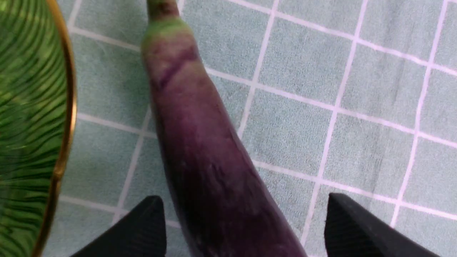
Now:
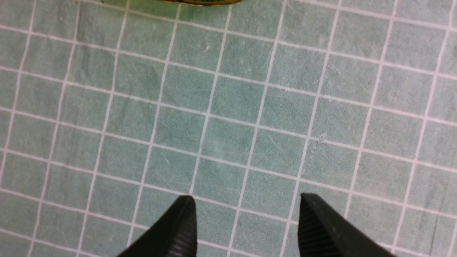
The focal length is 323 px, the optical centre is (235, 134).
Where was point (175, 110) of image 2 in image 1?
out of view
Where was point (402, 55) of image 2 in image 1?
out of view
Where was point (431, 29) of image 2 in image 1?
out of view
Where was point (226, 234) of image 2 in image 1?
out of view
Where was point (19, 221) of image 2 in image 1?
out of view
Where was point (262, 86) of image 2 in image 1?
out of view
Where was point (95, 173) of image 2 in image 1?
out of view
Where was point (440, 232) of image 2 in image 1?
out of view
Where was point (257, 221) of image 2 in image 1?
out of view
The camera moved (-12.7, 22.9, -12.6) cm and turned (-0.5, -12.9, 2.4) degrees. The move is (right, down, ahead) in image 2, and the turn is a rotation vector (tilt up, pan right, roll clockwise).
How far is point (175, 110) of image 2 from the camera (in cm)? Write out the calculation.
In image 1: out of view, so can't triangulate
Depth ≈ 31.5 cm
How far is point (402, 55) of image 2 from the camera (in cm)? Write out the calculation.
In image 1: out of view, so can't triangulate
Depth ≈ 29.5 cm
